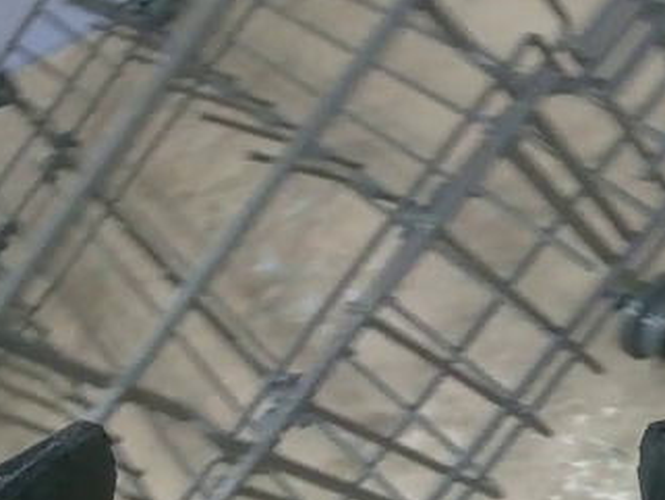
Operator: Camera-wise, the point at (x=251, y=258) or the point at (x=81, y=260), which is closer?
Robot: point at (x=251, y=258)
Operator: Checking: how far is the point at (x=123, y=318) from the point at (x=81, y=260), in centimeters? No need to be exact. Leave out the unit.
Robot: 8
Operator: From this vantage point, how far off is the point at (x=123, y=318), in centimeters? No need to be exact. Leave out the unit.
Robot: 57
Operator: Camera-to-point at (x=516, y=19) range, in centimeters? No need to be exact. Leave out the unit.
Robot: 46
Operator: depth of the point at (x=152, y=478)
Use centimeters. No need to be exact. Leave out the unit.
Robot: 49
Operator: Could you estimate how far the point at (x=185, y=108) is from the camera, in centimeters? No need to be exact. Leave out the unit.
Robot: 60
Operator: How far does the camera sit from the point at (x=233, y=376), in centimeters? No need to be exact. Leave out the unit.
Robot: 48
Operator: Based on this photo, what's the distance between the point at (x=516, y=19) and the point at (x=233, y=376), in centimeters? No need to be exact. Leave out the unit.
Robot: 23
